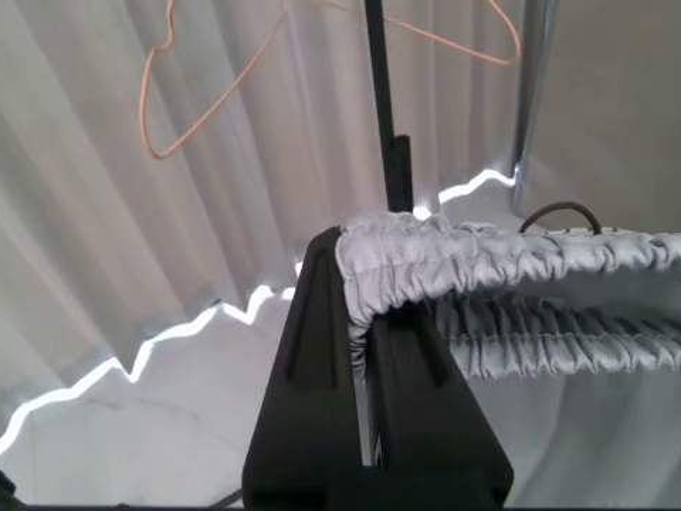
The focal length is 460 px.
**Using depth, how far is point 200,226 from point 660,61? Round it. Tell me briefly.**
Somewhere around 1.3 m.

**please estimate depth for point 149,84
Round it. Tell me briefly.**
I'd say 1.0 m.

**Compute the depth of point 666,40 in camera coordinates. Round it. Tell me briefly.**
1.2 m, roughly.

